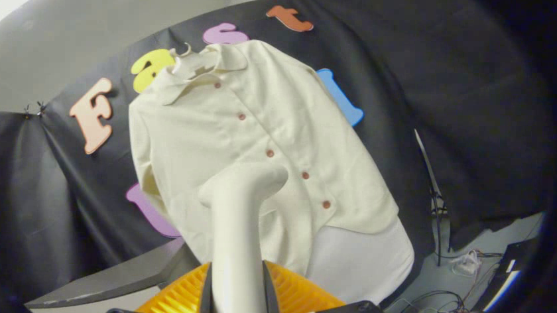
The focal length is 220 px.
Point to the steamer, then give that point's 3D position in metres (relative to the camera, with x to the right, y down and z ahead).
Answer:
(240, 236), at (-0.022, 0.056, 0.123)

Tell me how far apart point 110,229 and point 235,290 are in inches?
33.25

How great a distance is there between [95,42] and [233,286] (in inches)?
91.20

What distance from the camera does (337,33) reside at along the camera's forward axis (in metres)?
0.893

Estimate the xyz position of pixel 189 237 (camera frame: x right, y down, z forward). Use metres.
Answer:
(-0.157, 0.167, 0.343)

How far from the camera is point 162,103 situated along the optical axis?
405 mm

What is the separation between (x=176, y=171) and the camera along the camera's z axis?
14.66 inches

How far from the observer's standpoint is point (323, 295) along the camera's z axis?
0.087 metres

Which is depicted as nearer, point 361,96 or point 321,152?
point 321,152

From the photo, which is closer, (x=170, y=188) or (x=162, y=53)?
(x=170, y=188)

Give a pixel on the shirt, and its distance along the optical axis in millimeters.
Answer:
(248, 150), 407 millimeters

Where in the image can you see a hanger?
[179,56]

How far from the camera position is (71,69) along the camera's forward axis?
1.085 meters

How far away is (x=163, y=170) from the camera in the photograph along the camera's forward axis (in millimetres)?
369

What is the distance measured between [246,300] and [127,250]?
83.3 centimetres

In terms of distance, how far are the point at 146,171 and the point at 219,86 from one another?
253mm

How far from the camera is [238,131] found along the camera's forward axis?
0.415 metres

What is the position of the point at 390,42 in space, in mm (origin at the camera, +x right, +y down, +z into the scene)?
(569, -631, 801)

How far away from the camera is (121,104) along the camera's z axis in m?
0.706

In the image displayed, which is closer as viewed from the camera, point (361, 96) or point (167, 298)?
point (167, 298)
